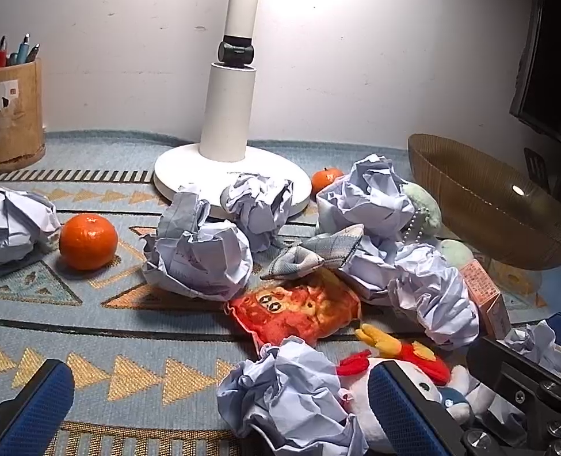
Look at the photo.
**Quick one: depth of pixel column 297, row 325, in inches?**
Looks like 7.3 in.

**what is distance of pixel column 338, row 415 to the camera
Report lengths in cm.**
12.3 cm.

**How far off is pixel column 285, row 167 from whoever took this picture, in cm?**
I'd say 37.8 cm.

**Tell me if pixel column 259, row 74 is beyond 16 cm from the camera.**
yes

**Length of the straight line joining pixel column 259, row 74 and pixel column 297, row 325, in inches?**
12.5 in

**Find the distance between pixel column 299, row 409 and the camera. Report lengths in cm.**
Around 11.6 cm.

